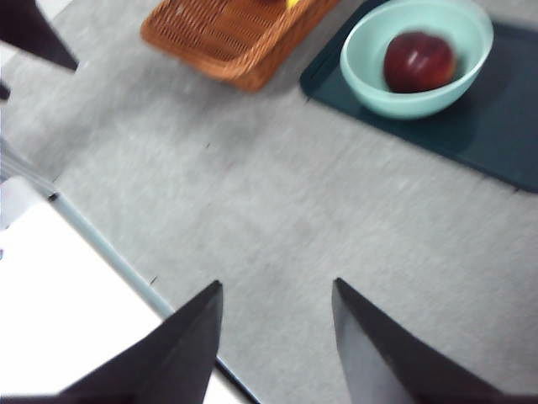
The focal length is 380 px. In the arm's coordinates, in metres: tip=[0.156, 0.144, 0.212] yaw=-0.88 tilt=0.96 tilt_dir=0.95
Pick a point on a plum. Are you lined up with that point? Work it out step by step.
Plum: at (418, 61)
Where the gripper would land if lowered straight down: (367, 370)
Gap right in the image ≈ 0.078 m
Gap up in the image ≈ 0.228 m
Image right, in the arm's axes = (cos(yaw), sin(yaw)) = (cos(-0.88), sin(-0.88)) = (0.637, -0.771)
Image up, in the arm's axes = (-sin(yaw), cos(yaw)) = (0.771, 0.637)
Move = gap right × image right + gap up × image up = 0.078 × (0.637, -0.771) + 0.228 × (0.771, 0.637) = (0.225, 0.085) m
Target = tip + move = (0.156, 0.144) + (0.225, 0.085) = (0.381, 0.229) m
Length of the move = √(0.225² + 0.085²) = 0.241 m
Lined up (within 0.02 m)? 0.241 ≥ 0.02, so no
